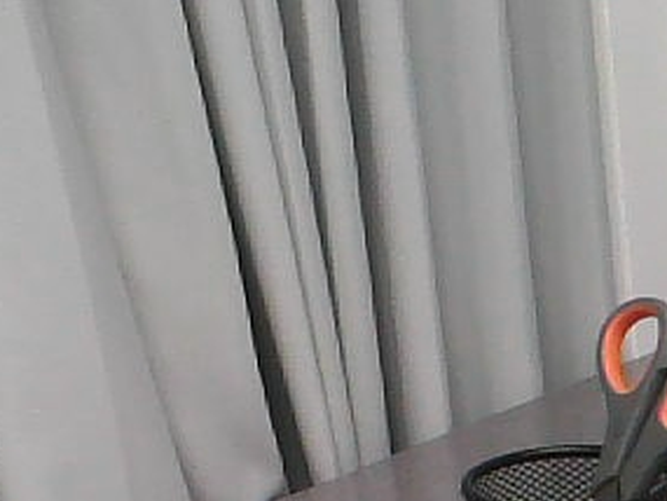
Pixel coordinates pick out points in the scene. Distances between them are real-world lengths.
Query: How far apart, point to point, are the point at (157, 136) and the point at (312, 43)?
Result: 12.4 centimetres
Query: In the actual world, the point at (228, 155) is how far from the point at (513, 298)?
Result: 29.2 centimetres
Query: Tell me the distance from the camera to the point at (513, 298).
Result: 95.4 centimetres
